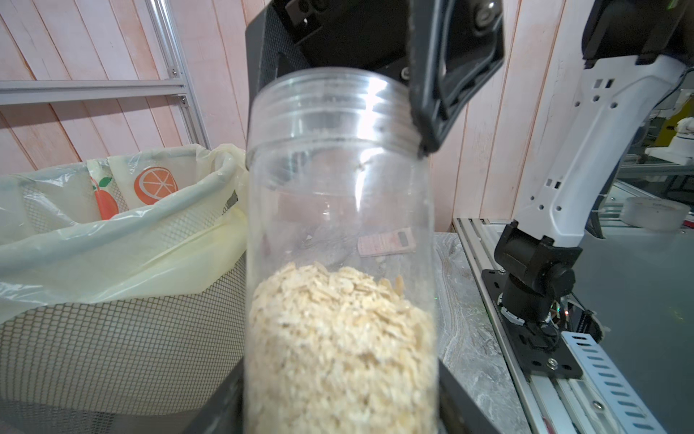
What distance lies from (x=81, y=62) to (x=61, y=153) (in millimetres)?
172

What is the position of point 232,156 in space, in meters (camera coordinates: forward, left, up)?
(0.253, 0.112, 0.064)

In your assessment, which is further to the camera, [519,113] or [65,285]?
[519,113]

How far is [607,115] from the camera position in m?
0.26

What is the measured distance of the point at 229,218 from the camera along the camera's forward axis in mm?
211

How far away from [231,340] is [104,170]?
262 millimetres

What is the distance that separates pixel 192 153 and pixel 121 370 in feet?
0.77

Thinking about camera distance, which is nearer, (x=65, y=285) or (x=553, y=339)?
(x=65, y=285)

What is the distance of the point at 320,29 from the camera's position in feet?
0.36

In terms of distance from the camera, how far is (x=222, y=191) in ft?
0.66

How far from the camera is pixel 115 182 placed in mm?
309

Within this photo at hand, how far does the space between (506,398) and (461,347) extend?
0.07m

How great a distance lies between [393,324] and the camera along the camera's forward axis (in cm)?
6.1

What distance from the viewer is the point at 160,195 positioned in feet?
1.08

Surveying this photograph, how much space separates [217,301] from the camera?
0.22 metres

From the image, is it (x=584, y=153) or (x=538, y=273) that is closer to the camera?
(x=584, y=153)

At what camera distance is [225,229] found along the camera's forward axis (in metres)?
0.20

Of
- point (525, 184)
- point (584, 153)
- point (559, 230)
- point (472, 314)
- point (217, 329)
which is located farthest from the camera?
point (525, 184)

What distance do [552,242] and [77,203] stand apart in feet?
1.93

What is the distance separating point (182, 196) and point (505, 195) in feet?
2.37

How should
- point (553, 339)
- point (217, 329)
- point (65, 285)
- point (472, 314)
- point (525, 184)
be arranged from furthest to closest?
point (525, 184), point (472, 314), point (553, 339), point (217, 329), point (65, 285)

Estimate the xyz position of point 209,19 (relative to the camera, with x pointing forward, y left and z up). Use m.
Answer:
(0.591, 0.319, 0.463)

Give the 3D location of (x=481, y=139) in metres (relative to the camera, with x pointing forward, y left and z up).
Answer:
(0.589, -0.342, 0.189)
